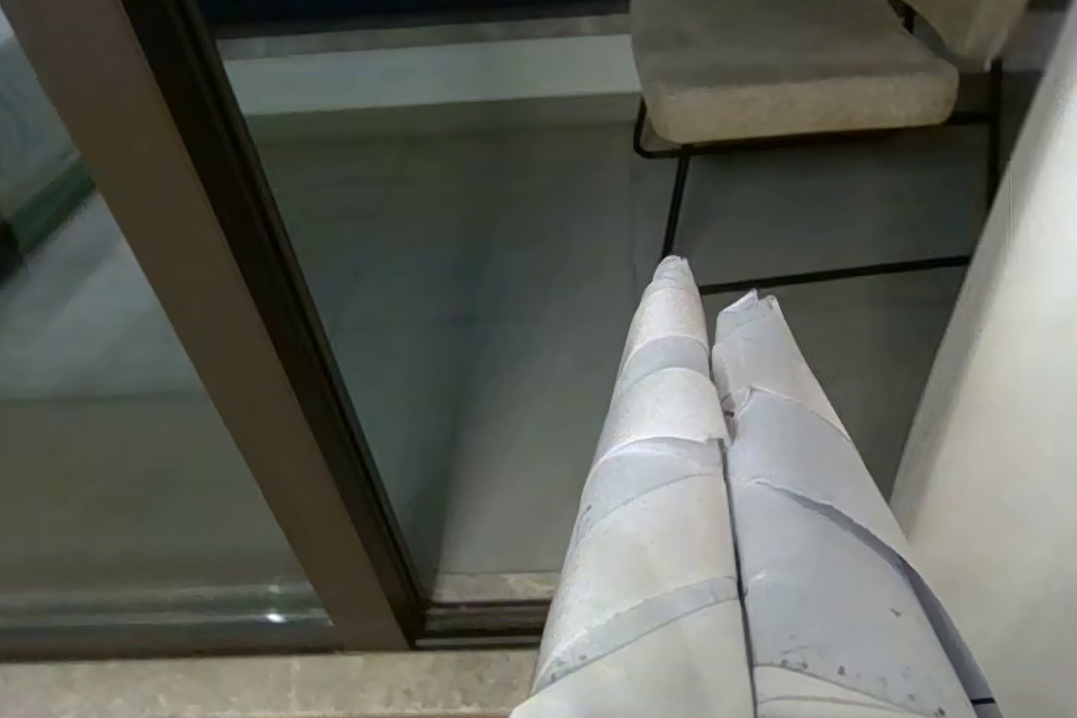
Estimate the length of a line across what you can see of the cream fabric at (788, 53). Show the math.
Actual span ≈ 52.0 cm
Endpoints: (636, 65), (920, 43)
Span in pixels = √((920 − 636)² + (65 − 43)²) = 285 px
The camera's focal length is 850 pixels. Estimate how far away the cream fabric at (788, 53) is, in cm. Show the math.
Distance = focal length × actual span / span in pixels = 850 × 52.0 / 285 = 155.1 cm
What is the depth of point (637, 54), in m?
1.594
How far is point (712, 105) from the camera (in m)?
1.417
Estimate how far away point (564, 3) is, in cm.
213.9
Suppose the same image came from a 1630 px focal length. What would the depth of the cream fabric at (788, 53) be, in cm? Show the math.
Distance = focal length × actual span / span in pixels = 1630 × 52.0 / 285 = 297.4 cm
